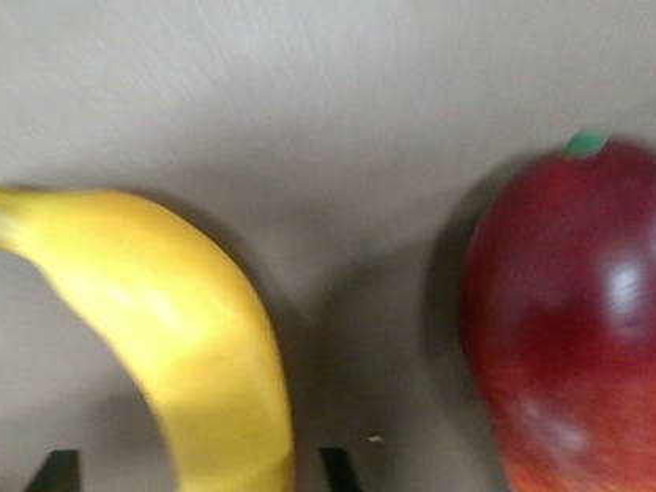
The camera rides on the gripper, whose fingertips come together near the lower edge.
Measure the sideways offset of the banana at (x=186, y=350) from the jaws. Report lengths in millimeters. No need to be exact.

Left 3 mm.

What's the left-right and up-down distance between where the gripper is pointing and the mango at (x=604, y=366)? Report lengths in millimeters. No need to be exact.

Right 87 mm, up 40 mm.

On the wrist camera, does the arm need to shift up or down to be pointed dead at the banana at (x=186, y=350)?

Up.

